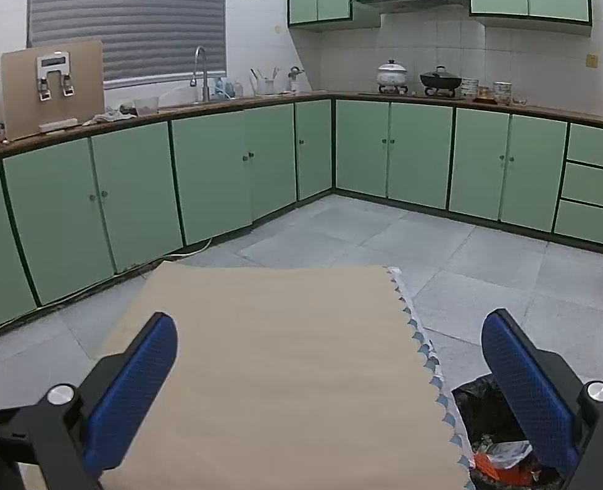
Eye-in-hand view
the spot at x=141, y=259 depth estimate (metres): 1.83
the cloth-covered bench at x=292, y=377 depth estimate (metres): 0.55
